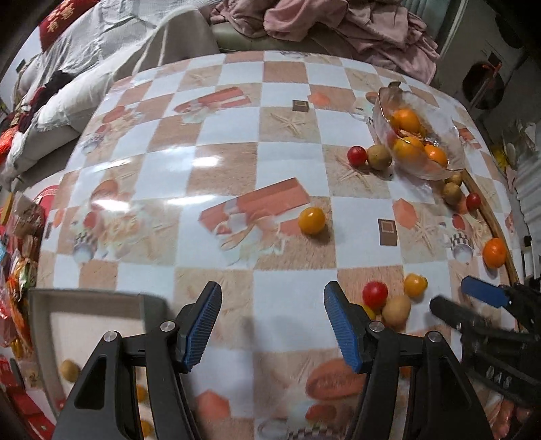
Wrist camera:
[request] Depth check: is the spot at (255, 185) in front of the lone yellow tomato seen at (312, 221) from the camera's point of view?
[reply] no
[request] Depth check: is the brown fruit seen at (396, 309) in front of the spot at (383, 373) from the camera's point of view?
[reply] no
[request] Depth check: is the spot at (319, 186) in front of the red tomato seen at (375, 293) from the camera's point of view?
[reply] no
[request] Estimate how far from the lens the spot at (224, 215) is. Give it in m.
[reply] 0.175
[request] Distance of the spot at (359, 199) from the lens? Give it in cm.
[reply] 18.1
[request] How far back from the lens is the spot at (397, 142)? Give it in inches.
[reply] 6.5
